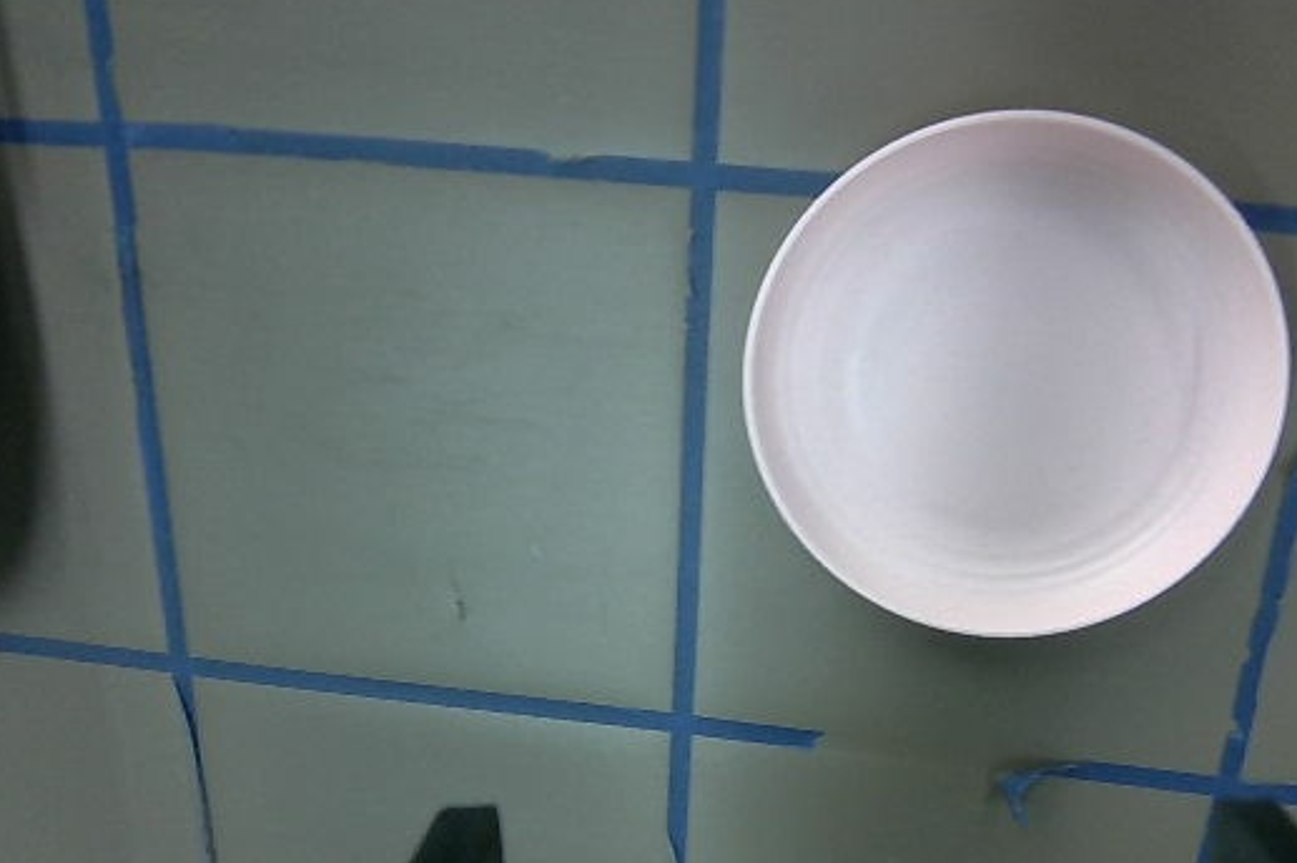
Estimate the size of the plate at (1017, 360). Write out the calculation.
Actual size ~ 19.5 cm
Edge pixels: (746, 373), (1288, 373)
Size in the image = 1288 - 746 = 542 px
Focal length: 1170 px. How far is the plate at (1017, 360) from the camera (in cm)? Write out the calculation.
Depth = focal length * actual size / size in the image = 1170 * 19.5 / 542 = 42.1 cm
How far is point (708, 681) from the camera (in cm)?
51.7
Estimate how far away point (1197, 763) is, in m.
0.503
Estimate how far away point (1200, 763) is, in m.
0.503
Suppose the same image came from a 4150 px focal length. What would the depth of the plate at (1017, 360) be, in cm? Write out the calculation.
Depth = focal length * actual size / size in the image = 4150 * 19.5 / 542 = 149.3 cm
